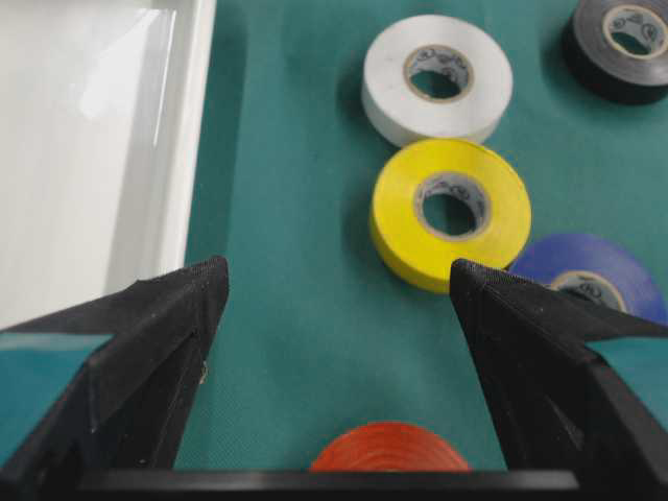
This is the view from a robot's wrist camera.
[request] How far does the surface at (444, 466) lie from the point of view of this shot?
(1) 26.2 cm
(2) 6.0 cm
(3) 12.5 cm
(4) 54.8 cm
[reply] (1)
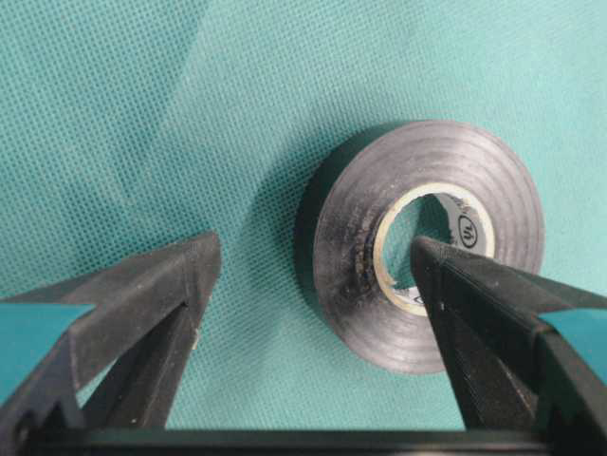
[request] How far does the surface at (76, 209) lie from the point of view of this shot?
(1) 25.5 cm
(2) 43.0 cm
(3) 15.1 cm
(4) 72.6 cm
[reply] (3)
